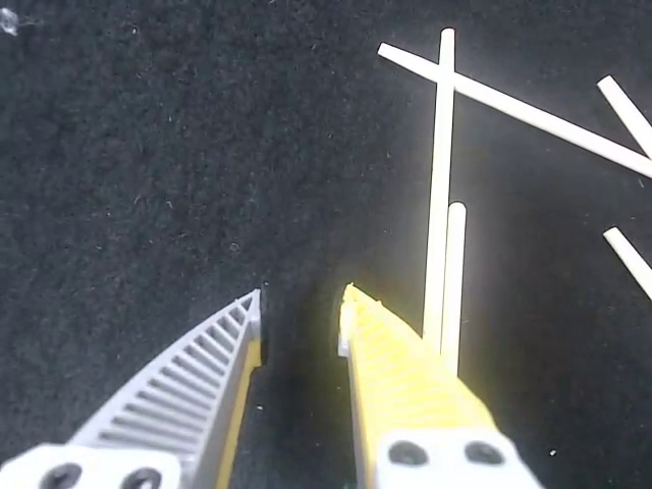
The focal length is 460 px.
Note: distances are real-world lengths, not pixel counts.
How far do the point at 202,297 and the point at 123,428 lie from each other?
68mm

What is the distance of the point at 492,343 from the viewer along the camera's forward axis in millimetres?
150

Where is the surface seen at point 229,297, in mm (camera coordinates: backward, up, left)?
(-148, -19, 27)

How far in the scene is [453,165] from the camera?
163 millimetres

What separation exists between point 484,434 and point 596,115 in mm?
141

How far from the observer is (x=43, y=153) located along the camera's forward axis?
156 millimetres

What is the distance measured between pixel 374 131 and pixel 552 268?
0.250ft

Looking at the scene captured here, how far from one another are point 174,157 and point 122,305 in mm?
52

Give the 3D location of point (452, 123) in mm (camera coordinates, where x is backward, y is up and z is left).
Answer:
(-166, 41, -49)

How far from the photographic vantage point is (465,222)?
0.158m

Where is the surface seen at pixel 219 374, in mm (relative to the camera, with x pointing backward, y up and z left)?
(-98, -29, 20)

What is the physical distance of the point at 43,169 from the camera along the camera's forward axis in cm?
15.5

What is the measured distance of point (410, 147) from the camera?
0.536 ft

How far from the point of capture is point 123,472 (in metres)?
0.067

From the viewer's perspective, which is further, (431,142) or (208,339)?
(431,142)

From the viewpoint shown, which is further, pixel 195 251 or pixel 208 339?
pixel 195 251

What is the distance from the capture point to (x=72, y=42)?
0.167 meters

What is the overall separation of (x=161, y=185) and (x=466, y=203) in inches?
4.08

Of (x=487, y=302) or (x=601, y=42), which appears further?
(x=601, y=42)

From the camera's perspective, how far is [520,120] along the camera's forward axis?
166 millimetres

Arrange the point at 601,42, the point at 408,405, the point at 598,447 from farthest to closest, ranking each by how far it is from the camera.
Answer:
the point at 601,42
the point at 598,447
the point at 408,405

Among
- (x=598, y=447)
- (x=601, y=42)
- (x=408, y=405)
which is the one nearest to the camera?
(x=408, y=405)

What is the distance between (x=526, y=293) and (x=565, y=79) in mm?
82
